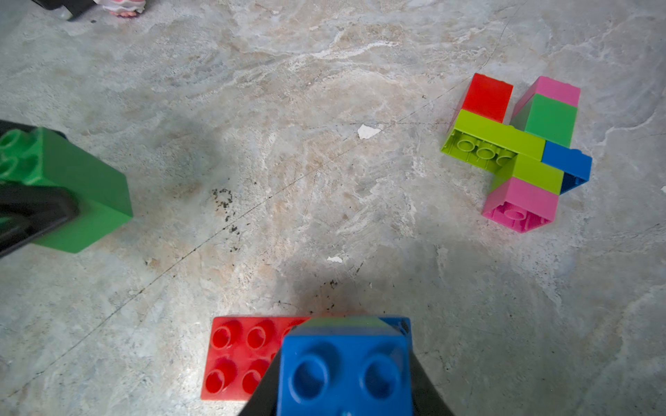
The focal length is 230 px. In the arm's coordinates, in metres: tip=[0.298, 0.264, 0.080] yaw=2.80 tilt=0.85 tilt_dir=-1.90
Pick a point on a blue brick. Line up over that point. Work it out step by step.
Blue brick: at (364, 386)
Where the gripper would land: (340, 339)
Offset right in the image ≈ 0.006 m
Offset up in the image ≈ -0.006 m
Image right, in the arm's axes = (cos(yaw), sin(yaw)) = (cos(2.80), sin(2.80)) = (-0.942, 0.335)
Image up, in the arm's axes = (-sin(yaw), cos(yaw)) = (-0.335, -0.942)
Move = offset right * image right + offset up * image up = 0.006 * (-0.942, 0.335) + (-0.006) * (-0.335, -0.942) = (-0.004, 0.008) m
Goal = tip + move = (0.298, 0.264) + (-0.004, 0.008) = (0.294, 0.272) m
Distance to move = sqrt((-0.004)^2 + 0.008^2) = 0.009 m
Lined up to begin with (within 0.02 m)? 0.009 < 0.02, so yes
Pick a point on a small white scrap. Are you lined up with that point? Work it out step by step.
Small white scrap: at (366, 132)
Where the gripper would land: (340, 339)
Offset right in the image ≈ 0.023 m
Offset up in the image ≈ 0.154 m
Image right, in the arm's axes = (cos(yaw), sin(yaw)) = (cos(2.80), sin(2.80)) = (-0.942, 0.335)
Image up, in the arm's axes = (-sin(yaw), cos(yaw)) = (-0.335, -0.942)
Move = offset right * image right + offset up * image up = 0.023 * (-0.942, 0.335) + 0.154 * (-0.335, -0.942) = (-0.073, -0.137) m
Goal = tip + move = (0.298, 0.264) + (-0.073, -0.137) = (0.225, 0.127) m
Distance to move = sqrt((-0.073)^2 + (-0.137)^2) = 0.155 m
Lined up (within 0.02 m)? 0.155 >= 0.02, so no
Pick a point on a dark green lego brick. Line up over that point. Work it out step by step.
Dark green lego brick: at (546, 117)
Where the gripper would land: (340, 339)
Offset right in the image ≈ 0.165 m
Offset up in the image ≈ 0.145 m
Image right, in the arm's axes = (cos(yaw), sin(yaw)) = (cos(2.80), sin(2.80)) = (-0.942, 0.335)
Image up, in the arm's axes = (-sin(yaw), cos(yaw)) = (-0.335, -0.942)
Move = offset right * image right + offset up * image up = 0.165 * (-0.942, 0.335) + 0.145 * (-0.335, -0.942) = (-0.204, -0.081) m
Goal = tip + move = (0.298, 0.264) + (-0.204, -0.081) = (0.094, 0.183) m
Distance to move = sqrt((-0.204)^2 + (-0.081)^2) = 0.219 m
Lined up to begin with (within 0.02 m)? 0.219 >= 0.02, so no
